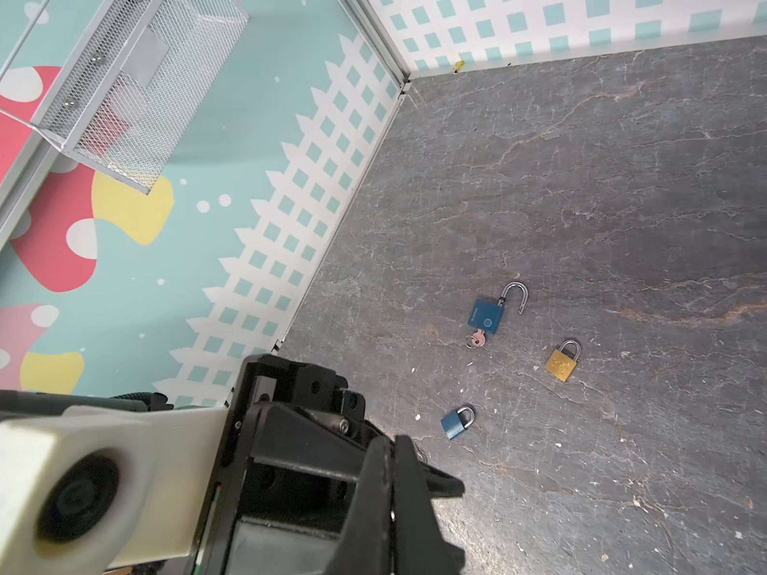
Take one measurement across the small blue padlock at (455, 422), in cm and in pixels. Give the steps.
Real size ≈ 4.5 cm
Opposite edges: (444, 430), (474, 409)
Size in the image = √((474 − 444)² + (430 − 409)²) = 37 px
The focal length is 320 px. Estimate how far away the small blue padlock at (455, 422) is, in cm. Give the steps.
Depth = focal length × real size ÷ size in the image = 320 × 4.5 ÷ 37 = 38.9 cm
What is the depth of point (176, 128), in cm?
39.9
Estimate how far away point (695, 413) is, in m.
0.29
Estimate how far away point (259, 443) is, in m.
0.13
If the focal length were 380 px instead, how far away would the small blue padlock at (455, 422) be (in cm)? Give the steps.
Depth = focal length × real size ÷ size in the image = 380 × 4.5 ÷ 37 = 46.2 cm
